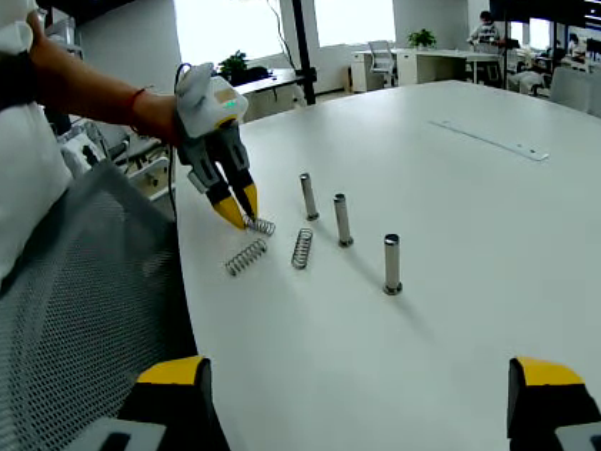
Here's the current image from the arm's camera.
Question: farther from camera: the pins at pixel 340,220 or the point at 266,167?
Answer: the point at 266,167

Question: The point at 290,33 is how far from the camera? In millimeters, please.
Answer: 4081 mm

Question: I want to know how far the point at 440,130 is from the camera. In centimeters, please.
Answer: 58.1 cm

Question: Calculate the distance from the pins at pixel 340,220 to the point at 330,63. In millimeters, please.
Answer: 5248 mm

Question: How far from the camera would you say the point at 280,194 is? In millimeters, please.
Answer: 453 mm

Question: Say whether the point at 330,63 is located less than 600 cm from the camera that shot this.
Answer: yep

